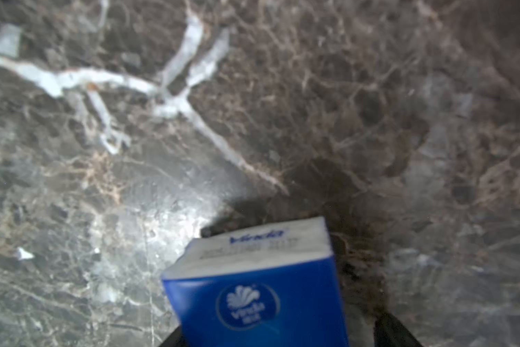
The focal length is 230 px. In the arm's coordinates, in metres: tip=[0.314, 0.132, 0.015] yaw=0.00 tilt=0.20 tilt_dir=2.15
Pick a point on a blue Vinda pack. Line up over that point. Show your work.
Blue Vinda pack: at (263, 311)
Where the gripper would land: (288, 323)
Error right in the image ≈ -0.005 m
Error up in the image ≈ 0.026 m
Image right, in the arm's axes = (cos(yaw), sin(yaw)) = (cos(0.00), sin(0.00)) = (1.000, 0.000)
Image up, in the arm's axes = (-sin(yaw), cos(yaw)) = (0.000, 1.000)
Move = error right × image right + error up × image up = -0.005 × (1.000, 0.000) + 0.026 × (0.000, 1.000) = (-0.005, 0.026) m
New position = tip + move = (0.314, 0.132) + (-0.005, 0.026) = (0.309, 0.158) m
Length of the move = √((-0.005)² + 0.026²) = 0.026 m
Lined up before the move (within 0.02 m)? 0.026 ≥ 0.02, so no
